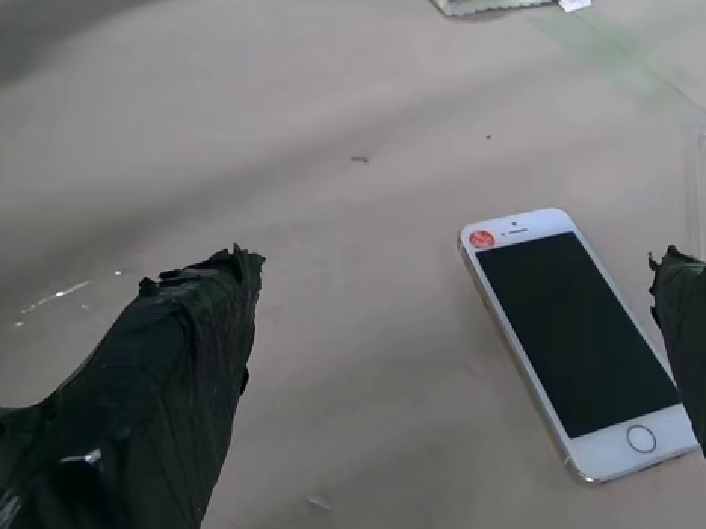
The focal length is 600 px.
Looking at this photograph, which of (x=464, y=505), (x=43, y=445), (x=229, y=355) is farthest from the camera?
(x=464, y=505)

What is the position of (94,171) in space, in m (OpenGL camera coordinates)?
(-0.117, 0.043, -0.277)

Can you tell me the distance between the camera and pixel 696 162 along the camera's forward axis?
287mm

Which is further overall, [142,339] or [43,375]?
[43,375]

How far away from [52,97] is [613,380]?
0.295 meters

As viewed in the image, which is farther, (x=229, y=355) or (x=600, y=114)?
(x=600, y=114)

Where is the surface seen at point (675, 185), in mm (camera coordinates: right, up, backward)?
(155, 38, -275)

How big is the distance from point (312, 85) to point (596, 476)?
231mm

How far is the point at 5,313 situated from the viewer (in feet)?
0.768

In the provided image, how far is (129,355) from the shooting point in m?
0.067

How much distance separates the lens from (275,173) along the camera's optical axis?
0.278 meters

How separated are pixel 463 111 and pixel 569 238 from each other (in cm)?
9.7

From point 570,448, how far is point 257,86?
0.758 ft

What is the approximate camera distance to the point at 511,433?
201 millimetres

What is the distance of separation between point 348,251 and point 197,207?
7.0 centimetres

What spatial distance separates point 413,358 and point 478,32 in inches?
9.15

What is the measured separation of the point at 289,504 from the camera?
18.7 cm

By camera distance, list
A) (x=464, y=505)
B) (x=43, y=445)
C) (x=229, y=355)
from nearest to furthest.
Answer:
(x=43, y=445) → (x=229, y=355) → (x=464, y=505)

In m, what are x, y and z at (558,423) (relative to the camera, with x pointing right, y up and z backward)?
(0.069, -0.054, -0.199)

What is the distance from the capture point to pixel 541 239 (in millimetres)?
251

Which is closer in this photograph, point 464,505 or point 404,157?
point 464,505

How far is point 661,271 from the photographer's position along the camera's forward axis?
0.097 m

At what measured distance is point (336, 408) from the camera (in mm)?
207
